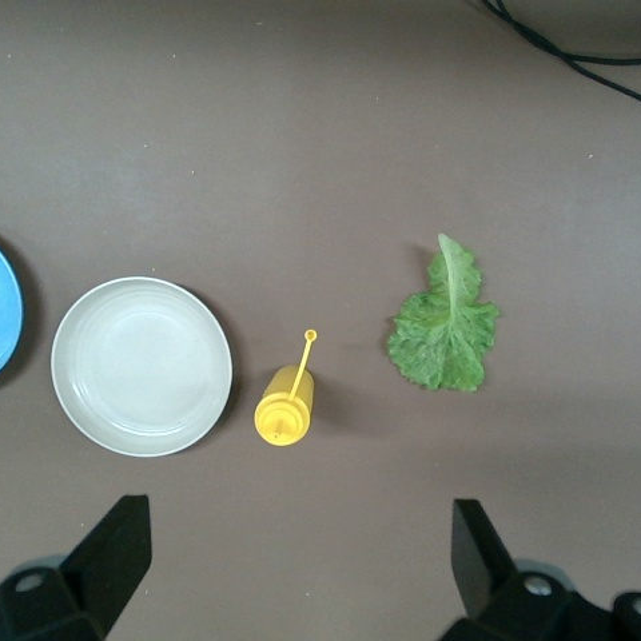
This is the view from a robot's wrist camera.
Quick one, camera's view: which side of the lettuce leaf is farther from the gripper, right or left?
Answer:
Right
If x were measured leftward from the right edge, which of the lettuce leaf and the image centre would have the higher x, the object or the centre?
Answer:
The centre
